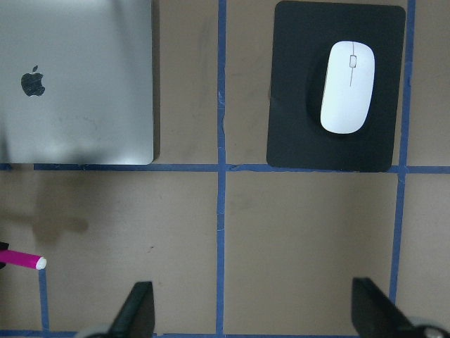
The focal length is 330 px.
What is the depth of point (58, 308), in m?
0.459
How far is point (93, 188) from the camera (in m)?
0.438
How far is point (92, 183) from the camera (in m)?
0.437
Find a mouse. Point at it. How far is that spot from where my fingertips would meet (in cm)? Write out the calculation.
Where the fingertips would meet: at (250, 286), depth ~ 16.0 cm
Mouse: at (350, 70), depth ~ 39.4 cm
Forward = object depth - fingertip depth = 39.4 - 16.0 = 23.4 cm
Right of the fingertips ~ 13.8 cm
Down from the fingertips ~ -17.7 cm
Total distance = sqrt(forward**2 + right**2 + down**2) = sqrt(23.4**2 + 13.8**2 + (-17.7)**2) = 32.4 cm
